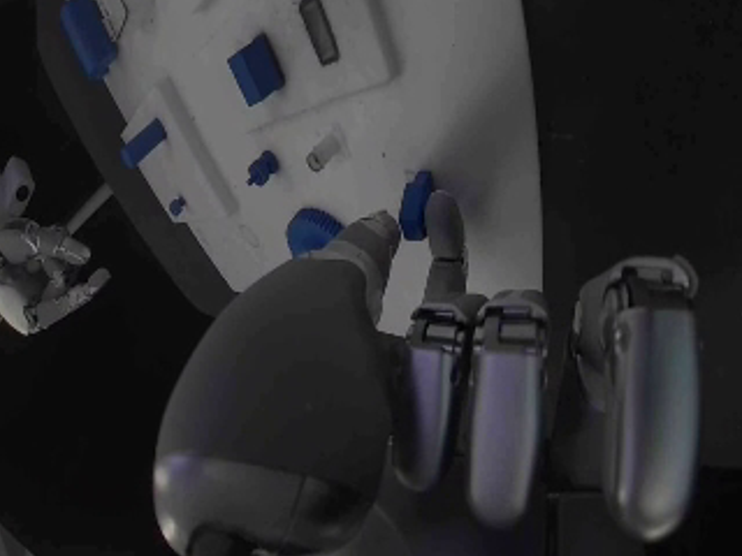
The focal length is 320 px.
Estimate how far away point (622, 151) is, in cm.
10.0
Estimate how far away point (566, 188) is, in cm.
12.3
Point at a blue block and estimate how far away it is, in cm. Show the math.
Pixel: (258, 75)
Opposite edges: (245, 47), (268, 93)
Apparent size = sqrt((268 - 245)^2 + (93 - 47)^2) = 51 px
Real size ≈ 2.1 cm
Distance from the camera = focal length * real size / apparent size = 320 * 2.1 / 51 = 13.2 cm
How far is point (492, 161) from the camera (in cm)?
12.8
